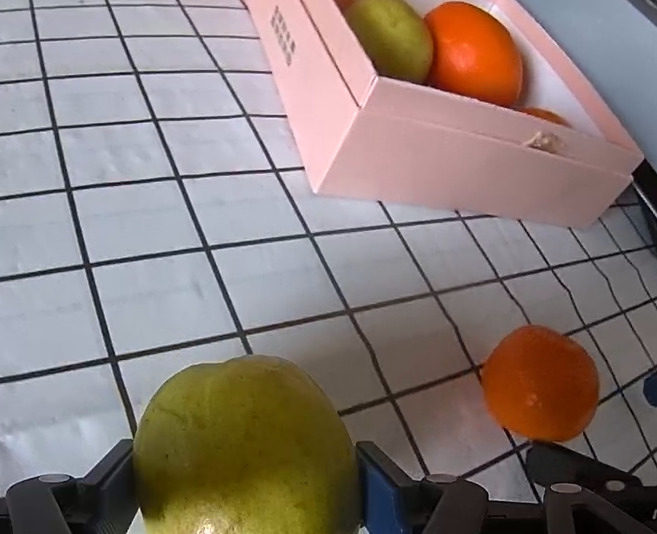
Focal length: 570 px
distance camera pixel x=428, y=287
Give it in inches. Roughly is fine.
10 in
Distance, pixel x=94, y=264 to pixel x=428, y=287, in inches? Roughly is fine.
6 in
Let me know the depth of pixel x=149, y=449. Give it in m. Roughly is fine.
0.12 m
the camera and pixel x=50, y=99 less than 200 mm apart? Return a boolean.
False
